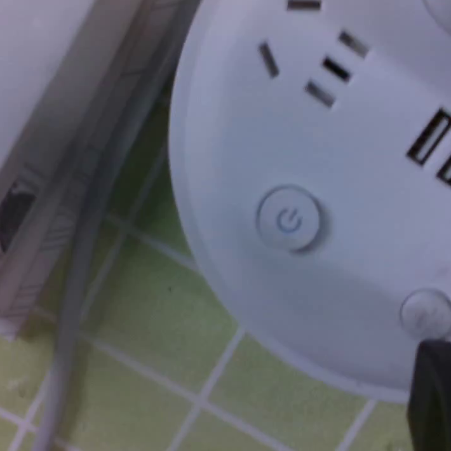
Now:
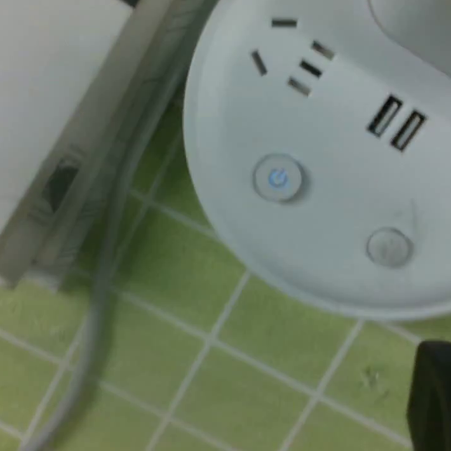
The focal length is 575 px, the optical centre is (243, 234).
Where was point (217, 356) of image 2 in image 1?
[208, 422]
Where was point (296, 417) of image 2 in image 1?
out of view
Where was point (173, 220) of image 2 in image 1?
[157, 256]
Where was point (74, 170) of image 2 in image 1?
[30, 197]
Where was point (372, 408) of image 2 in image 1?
out of view
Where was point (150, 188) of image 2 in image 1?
[130, 212]
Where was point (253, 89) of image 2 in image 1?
[260, 96]
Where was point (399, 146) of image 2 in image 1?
[448, 179]
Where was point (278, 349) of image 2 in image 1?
[283, 414]
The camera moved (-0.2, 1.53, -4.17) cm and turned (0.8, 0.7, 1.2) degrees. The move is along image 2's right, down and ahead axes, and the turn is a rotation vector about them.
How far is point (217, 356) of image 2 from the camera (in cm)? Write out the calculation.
In image 1: (208, 422)
Lens distortion: small
Corrected for the turn = (208, 422) rotated by (-0.8, -0.7, -1.2) degrees = (205, 432)
Shift in y = 432 - 356 = 76 px
Pixels from centre = 432 - 234 = 198 px
Depth = (focal length * move down - pixels from centre * move ahead) / shift = (575 * 1.53 - 198 * (-4.17)) / 76 = (879.75 - (-825.66)) / 76 = 1705.41 / 76 = 22.4 cm
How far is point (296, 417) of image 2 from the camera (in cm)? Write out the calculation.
In image 1: out of view, so can't triangulate
Estimated depth ~ 23.3 cm
